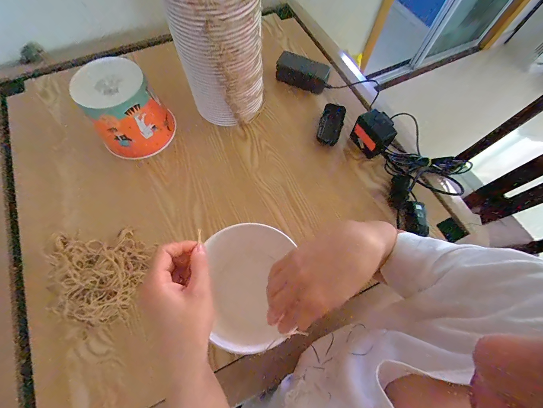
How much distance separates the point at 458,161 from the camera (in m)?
0.535

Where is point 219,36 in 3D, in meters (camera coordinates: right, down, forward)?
(-0.083, -0.266, 0.388)

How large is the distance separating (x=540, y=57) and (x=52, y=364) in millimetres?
876

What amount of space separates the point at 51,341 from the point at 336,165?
62.0 cm

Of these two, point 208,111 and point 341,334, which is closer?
point 341,334

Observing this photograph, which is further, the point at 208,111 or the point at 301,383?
the point at 208,111

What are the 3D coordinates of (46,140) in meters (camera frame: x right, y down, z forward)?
(-0.517, -0.145, 0.561)

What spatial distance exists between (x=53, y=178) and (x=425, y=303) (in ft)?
2.348

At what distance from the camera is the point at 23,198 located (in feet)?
1.627

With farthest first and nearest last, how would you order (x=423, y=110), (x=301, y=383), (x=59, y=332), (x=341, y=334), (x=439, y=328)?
(x=423, y=110)
(x=59, y=332)
(x=341, y=334)
(x=301, y=383)
(x=439, y=328)

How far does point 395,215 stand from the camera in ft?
1.648

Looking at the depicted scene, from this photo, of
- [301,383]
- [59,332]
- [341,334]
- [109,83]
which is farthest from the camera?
[109,83]

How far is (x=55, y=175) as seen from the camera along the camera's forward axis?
0.532 metres

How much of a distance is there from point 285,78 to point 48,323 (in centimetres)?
71.2

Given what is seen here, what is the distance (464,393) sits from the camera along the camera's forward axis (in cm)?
19.8

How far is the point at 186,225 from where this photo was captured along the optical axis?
49.7 cm

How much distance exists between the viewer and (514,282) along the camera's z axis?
0.768 feet

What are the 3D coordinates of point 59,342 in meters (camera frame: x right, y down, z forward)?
(-0.345, 0.226, 0.399)

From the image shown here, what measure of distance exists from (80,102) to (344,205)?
0.547m

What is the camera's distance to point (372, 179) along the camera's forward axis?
1.775ft

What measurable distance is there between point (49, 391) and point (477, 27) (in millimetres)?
796

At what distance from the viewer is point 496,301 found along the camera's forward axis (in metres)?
0.233
